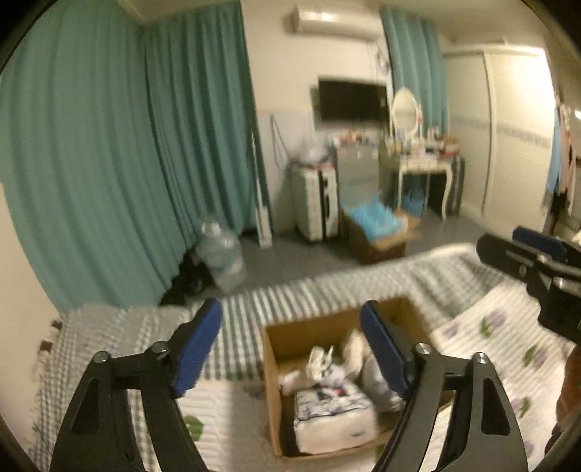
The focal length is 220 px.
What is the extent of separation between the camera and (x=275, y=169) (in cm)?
193.8

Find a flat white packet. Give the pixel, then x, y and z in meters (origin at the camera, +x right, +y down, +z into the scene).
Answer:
(332, 410), at (0.044, 0.165, 0.174)

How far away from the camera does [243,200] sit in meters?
2.055

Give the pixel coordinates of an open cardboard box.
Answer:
[271,348]

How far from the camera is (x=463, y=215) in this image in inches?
79.52

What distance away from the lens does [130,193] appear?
112.6 centimetres

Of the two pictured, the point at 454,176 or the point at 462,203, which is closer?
the point at 454,176

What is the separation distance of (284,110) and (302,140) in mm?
319

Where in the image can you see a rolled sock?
[320, 359]

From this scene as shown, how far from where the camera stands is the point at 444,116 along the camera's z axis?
1833 mm

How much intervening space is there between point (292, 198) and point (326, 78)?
3.860ft

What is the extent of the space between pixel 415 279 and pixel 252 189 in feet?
5.823

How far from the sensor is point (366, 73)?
1.602m

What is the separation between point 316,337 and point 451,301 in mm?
312

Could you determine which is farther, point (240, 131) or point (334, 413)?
point (240, 131)

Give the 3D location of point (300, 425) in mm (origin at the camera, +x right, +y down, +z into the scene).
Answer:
(11, 178, 167)

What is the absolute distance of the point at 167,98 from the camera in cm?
144.5

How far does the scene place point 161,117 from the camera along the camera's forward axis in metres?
1.486

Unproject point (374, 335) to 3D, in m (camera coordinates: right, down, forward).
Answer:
(0.040, 0.043, 0.094)

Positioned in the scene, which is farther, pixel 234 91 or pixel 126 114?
pixel 234 91
